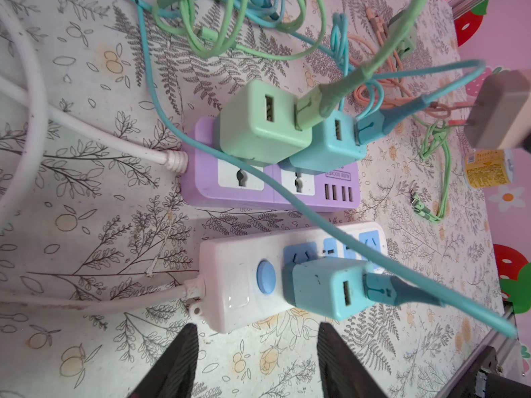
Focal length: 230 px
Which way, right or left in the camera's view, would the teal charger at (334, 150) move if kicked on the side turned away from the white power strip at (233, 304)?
left
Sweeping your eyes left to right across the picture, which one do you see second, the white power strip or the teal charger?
the teal charger
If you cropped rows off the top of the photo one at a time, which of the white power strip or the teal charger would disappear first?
the teal charger
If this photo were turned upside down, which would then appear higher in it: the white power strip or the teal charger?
the white power strip
